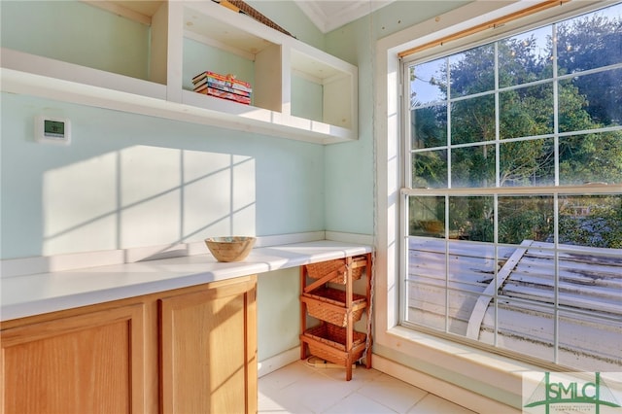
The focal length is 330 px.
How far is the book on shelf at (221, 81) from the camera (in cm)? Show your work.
Edge pixels: (191, 80), (250, 85)
Real size ≈ 32.1 cm
Apparent size = √((250 - 191)² + (85 - 80)²) = 59 px
Depth = focal length × real size / apparent size = 330 × 32.1 / 59 = 179.5 cm
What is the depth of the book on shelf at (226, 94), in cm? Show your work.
Edge pixels: (196, 90), (250, 103)
Real size ≈ 30.0 cm
Apparent size = √((250 - 196)² + (103 - 90)²) = 56 px
Depth = focal length × real size / apparent size = 330 × 30.0 / 56 = 176.8 cm
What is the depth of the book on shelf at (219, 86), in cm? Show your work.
Edge pixels: (196, 83), (251, 89)
Real size ≈ 29.7 cm
Apparent size = √((251 - 196)² + (89 - 83)²) = 55 px
Depth = focal length × real size / apparent size = 330 × 29.7 / 55 = 178.2 cm
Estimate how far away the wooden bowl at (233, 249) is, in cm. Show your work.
Edge pixels: (204, 242), (256, 240)
Real size ≈ 26.3 cm
Apparent size = √((256 - 204)² + (242 - 240)²) = 52 px
Depth = focal length × real size / apparent size = 330 × 26.3 / 52 = 166.9 cm
